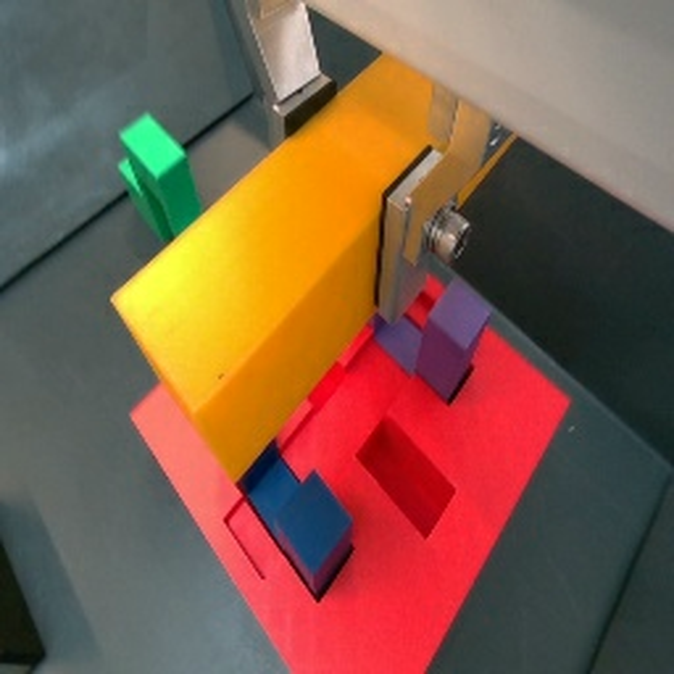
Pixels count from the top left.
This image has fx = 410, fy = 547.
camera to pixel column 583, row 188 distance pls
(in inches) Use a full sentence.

Along the camera's viewing axis, pixel column 583, row 188 is 11.4 inches out.

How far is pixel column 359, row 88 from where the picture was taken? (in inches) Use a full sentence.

The distance from the camera to pixel column 359, row 88 is 5.8 inches.

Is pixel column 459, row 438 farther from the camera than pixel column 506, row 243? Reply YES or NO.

NO

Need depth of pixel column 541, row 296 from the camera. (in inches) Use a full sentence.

In this image, the depth of pixel column 541, row 296 is roughly 13.9 inches.

